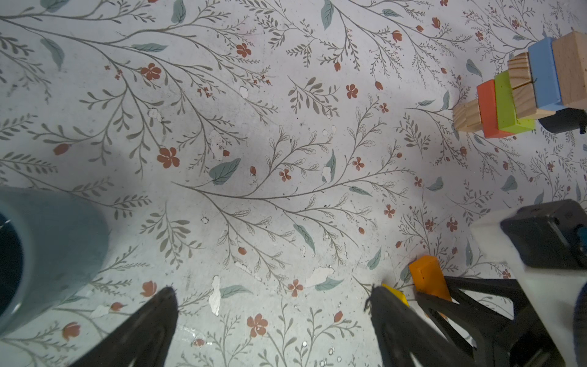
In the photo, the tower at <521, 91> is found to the right of the gripper.
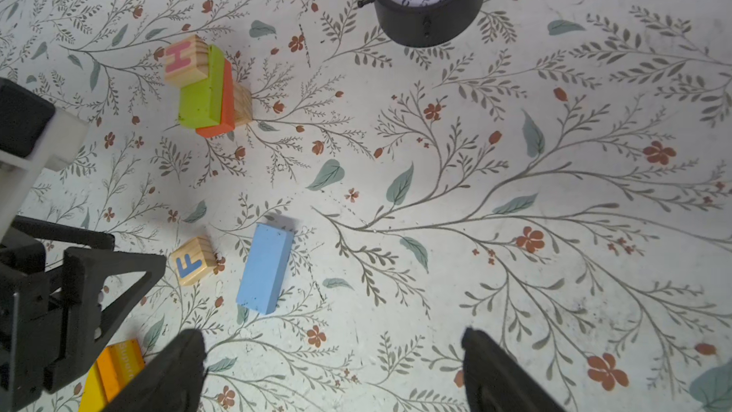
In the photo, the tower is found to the left of the gripper.
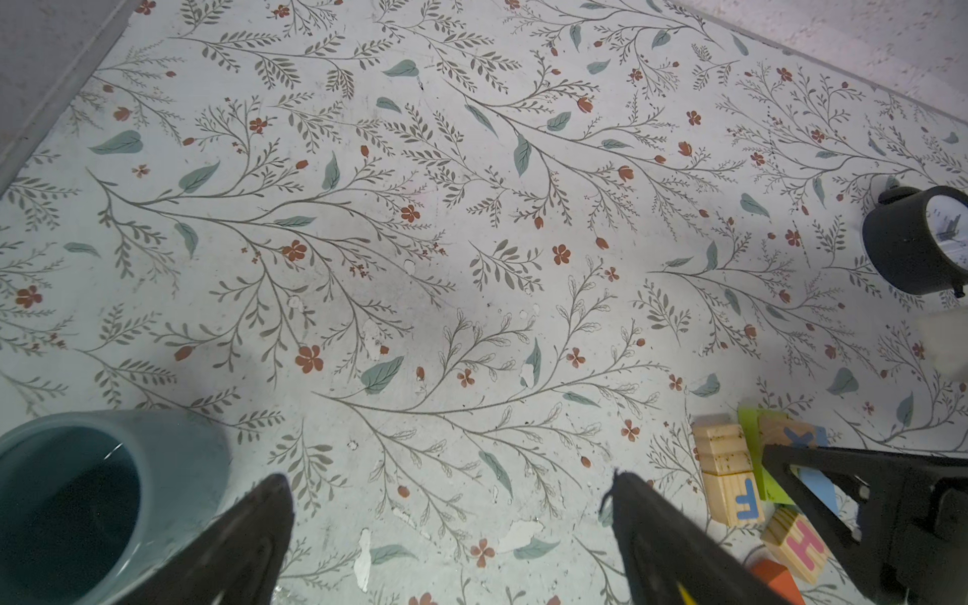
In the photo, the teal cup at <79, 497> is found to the left of the gripper.
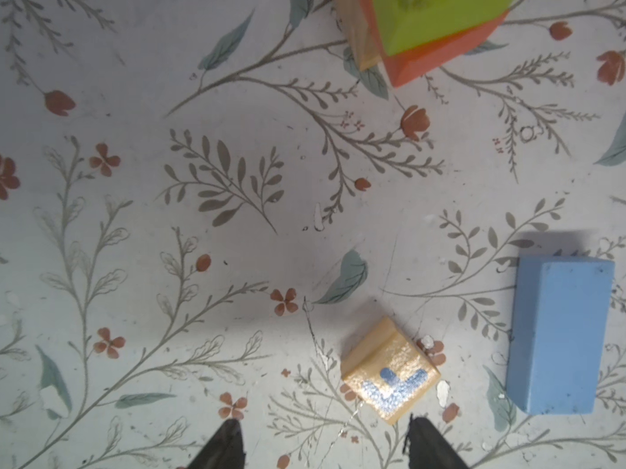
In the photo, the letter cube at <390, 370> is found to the right of the gripper.
